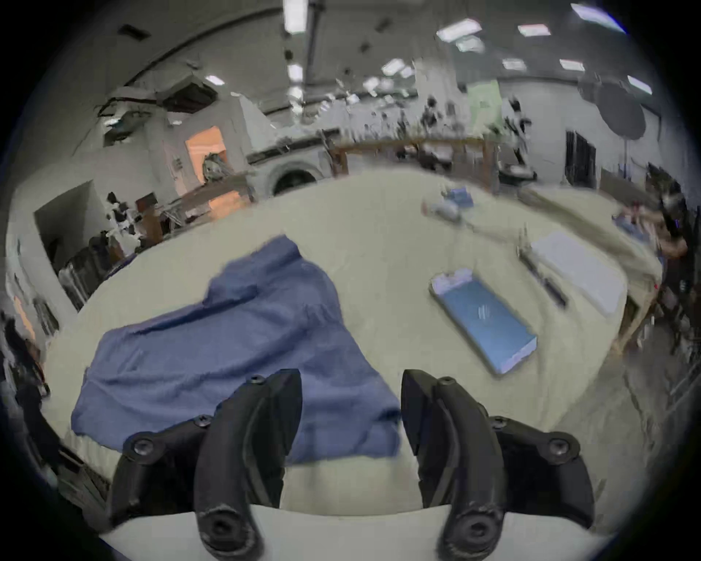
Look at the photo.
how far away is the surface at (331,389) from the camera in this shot It's 0.184 metres away.
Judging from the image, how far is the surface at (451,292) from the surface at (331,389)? 0.196 metres or so.
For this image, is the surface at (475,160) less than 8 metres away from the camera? yes
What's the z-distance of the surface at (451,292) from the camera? It's roughly 0.261 metres from the lens.
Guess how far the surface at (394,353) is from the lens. Close to 0.217 metres.
